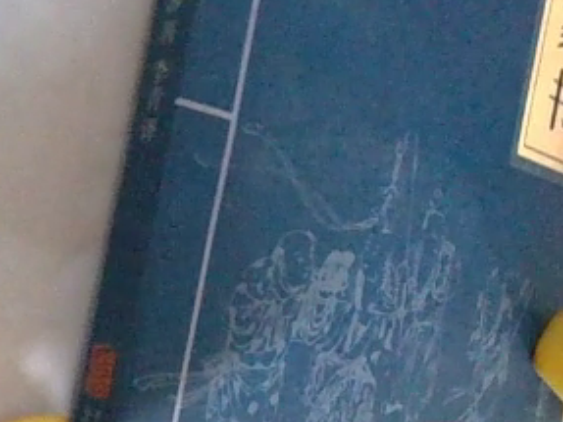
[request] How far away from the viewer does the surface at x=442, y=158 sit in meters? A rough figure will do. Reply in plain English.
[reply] Looking through the camera, the surface at x=442, y=158 is about 0.13 m away.
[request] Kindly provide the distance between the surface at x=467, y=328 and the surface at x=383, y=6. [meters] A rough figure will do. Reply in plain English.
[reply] The surface at x=467, y=328 and the surface at x=383, y=6 are 0.06 m apart.
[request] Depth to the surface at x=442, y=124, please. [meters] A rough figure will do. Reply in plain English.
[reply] The distance between the camera and the surface at x=442, y=124 comes out to 0.13 m.
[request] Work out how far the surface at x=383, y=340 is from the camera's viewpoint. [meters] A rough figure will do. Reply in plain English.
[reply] The distance between the lens and the surface at x=383, y=340 is 0.13 m.
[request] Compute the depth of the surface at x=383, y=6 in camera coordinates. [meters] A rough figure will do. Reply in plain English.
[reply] The camera is separated from the surface at x=383, y=6 by 0.12 m.
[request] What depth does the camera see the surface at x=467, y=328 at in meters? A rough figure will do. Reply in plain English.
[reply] Along the camera's viewing axis, the surface at x=467, y=328 is 0.15 m out.
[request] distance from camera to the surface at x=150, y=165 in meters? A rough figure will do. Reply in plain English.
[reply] From where the picture was taken, the surface at x=150, y=165 is about 0.09 m away.
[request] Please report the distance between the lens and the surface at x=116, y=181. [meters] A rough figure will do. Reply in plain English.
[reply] Along the camera's viewing axis, the surface at x=116, y=181 is 0.09 m out.
